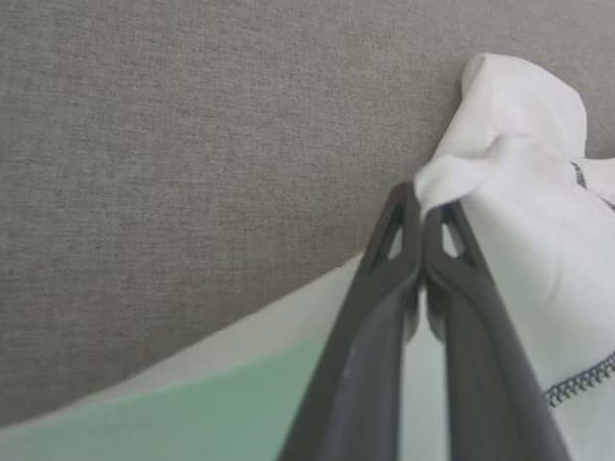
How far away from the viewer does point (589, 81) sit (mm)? About 272 millimeters from the camera.
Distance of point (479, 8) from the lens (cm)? Looks like 25.6 centimeters.
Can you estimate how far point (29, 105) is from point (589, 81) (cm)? That's roughly 28.7 centimeters.
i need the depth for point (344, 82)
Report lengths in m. 0.206 meters.
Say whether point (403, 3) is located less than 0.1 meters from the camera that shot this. no
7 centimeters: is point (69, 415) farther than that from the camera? yes
